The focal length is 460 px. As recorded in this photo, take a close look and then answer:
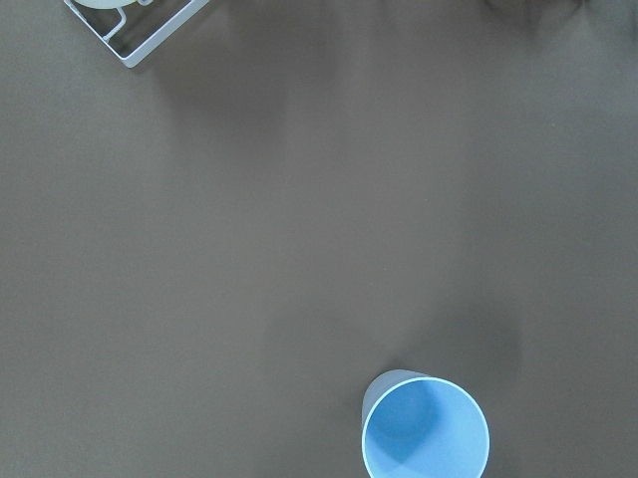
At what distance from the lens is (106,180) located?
36.3 centimetres

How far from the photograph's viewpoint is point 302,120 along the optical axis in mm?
374

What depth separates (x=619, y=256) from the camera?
37.4 centimetres

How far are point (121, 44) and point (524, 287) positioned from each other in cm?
37.6

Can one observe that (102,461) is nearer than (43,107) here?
Yes

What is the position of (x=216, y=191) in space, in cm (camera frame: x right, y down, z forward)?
(-8.1, -4.0, 36.6)

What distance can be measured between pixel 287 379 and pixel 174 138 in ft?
0.69

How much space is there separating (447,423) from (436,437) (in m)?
0.01

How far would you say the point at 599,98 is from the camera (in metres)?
0.39

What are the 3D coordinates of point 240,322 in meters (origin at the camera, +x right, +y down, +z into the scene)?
(-0.061, 0.062, 0.358)

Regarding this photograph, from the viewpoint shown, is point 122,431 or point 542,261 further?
point 542,261

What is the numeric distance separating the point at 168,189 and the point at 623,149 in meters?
0.37

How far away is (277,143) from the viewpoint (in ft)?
1.22

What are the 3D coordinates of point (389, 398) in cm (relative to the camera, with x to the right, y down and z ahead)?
(5.4, 12.1, 35.6)

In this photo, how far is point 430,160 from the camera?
0.38 m

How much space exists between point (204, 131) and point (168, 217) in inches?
2.91

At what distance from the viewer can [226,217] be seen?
1.196 feet

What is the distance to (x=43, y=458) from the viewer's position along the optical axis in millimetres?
343

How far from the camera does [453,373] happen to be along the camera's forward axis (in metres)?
0.36

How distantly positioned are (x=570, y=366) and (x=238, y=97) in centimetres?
34.0
